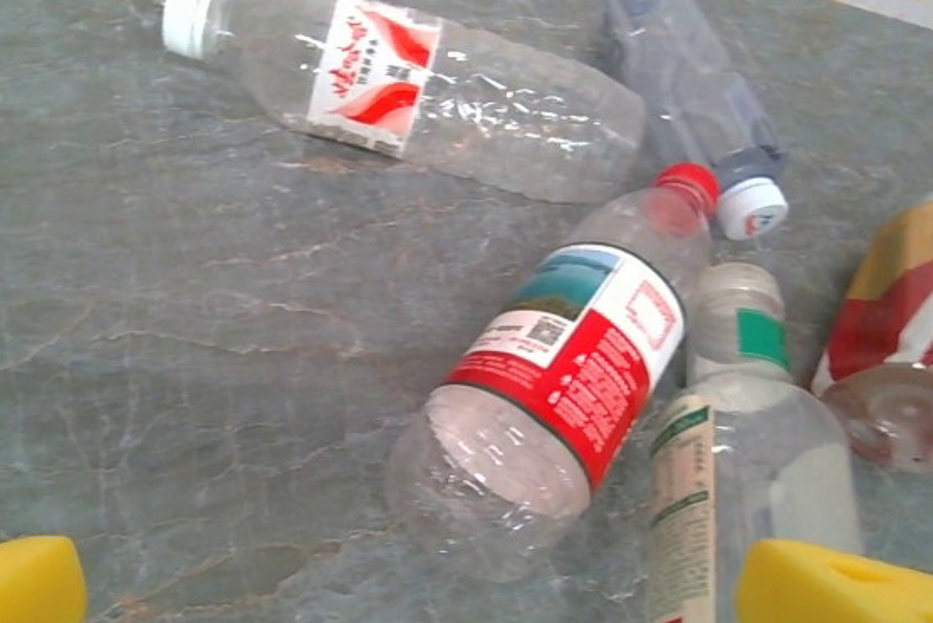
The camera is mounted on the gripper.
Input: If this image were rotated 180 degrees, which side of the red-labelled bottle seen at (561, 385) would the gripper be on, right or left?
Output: Right
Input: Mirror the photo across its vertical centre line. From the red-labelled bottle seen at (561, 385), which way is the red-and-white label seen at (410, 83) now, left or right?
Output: Right
